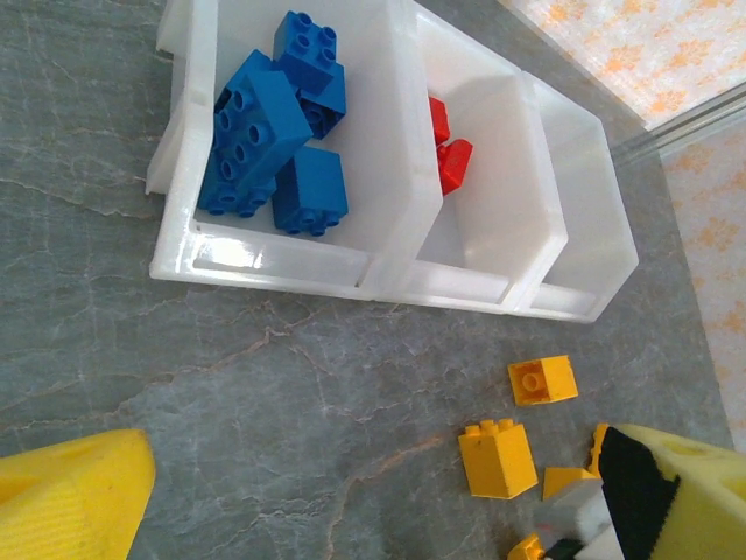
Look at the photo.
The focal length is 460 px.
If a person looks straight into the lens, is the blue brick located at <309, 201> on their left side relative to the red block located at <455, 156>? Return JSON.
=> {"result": "no"}
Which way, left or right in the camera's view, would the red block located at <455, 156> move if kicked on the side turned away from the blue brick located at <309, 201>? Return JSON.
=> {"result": "left"}
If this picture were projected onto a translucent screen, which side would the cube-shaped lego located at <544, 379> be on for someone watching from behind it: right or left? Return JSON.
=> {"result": "left"}
